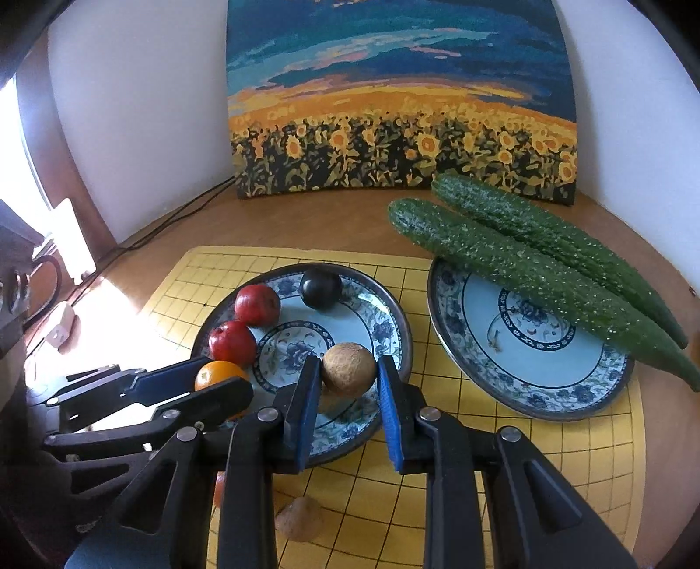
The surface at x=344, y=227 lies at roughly 0.272 meters from the camera.
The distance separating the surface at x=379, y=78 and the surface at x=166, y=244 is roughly 0.367 meters.
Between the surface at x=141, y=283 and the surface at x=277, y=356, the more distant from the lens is the surface at x=141, y=283.
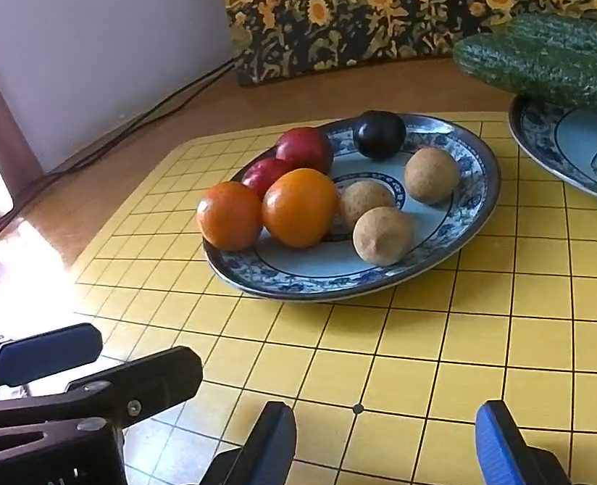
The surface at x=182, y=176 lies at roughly 0.330 meters from the camera.
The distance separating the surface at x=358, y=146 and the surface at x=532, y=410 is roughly 0.171 meters.
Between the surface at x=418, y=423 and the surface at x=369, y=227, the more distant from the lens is the surface at x=369, y=227.
